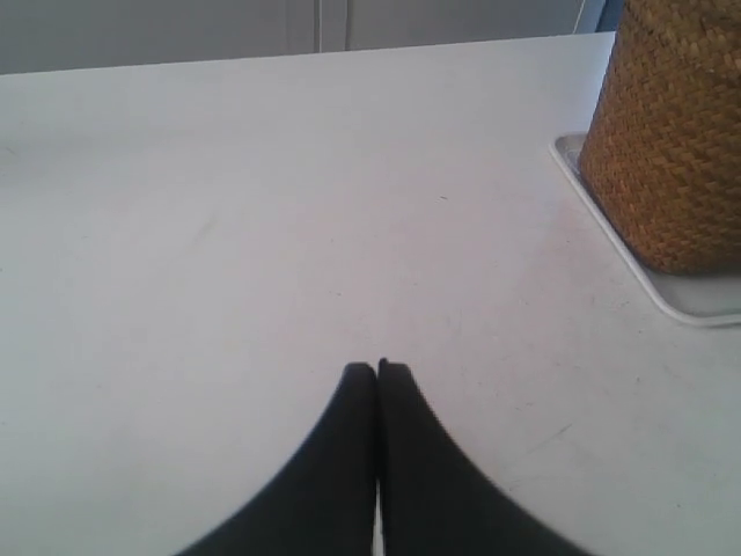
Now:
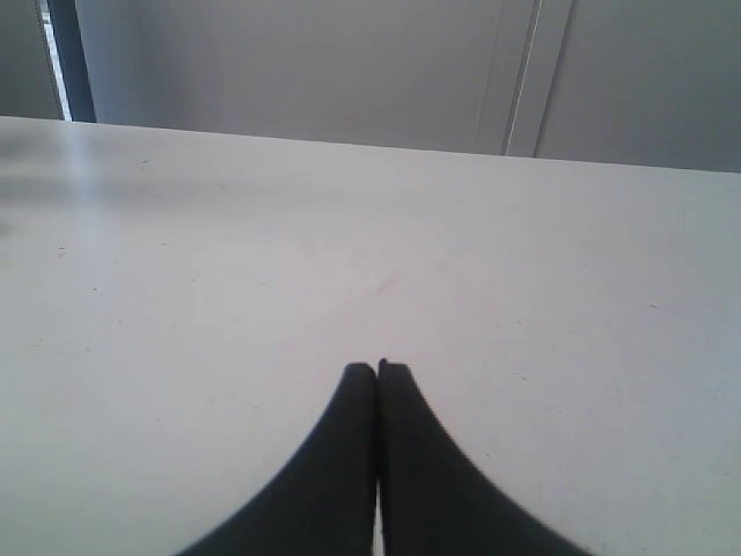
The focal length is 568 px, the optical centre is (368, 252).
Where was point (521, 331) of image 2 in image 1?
[339, 252]
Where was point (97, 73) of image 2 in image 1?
out of view
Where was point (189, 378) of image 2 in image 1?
[32, 377]
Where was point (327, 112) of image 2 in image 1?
[119, 19]
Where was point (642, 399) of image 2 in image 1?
[435, 291]
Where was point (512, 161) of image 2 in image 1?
[321, 59]
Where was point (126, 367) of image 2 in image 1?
out of view
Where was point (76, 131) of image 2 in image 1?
out of view
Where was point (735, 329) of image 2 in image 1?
[509, 208]
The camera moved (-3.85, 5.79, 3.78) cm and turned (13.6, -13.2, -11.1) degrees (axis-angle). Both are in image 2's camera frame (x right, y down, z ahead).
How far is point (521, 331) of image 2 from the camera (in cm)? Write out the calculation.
Same point in image 1: (339, 252)
Lens distortion: small
With the camera's turn undone = (339, 252) rotated by (-13.6, 13.2, 11.1) degrees = (459, 397)
Shift in y = 397 - 331 = 66 px
Pixels from centre = 397 - 252 = 145 px
Depth = (focal length × move down - pixels from centre × move ahead) / shift = (568 × 5.79 - 145 × 3.78) / 66 = (3288.72 - 548.1) / 66 = 2740.62 / 66 = 41.5 cm
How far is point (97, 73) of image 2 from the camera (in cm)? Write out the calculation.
Same point in image 1: out of view, so can't triangulate
Depth by eye ≈ 93.9 cm
